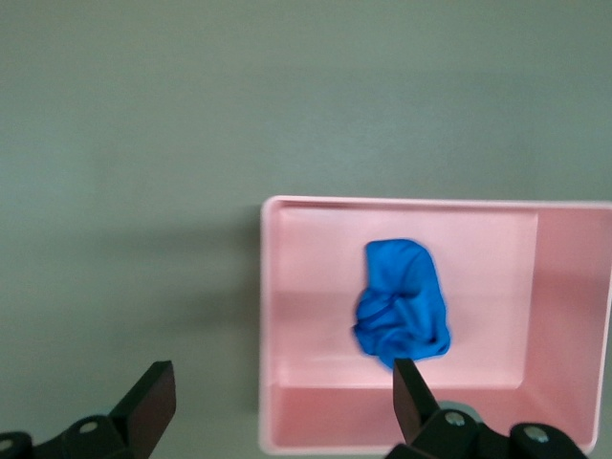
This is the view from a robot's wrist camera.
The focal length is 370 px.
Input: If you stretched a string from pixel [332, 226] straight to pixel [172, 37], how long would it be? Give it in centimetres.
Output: 26.3 centimetres.
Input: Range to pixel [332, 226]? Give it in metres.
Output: 0.417 metres.
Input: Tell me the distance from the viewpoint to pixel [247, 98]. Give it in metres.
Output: 0.396 metres.
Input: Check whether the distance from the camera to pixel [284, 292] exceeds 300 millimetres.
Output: Yes.
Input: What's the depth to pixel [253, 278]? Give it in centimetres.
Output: 42.1 centimetres.
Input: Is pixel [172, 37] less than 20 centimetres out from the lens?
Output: No.
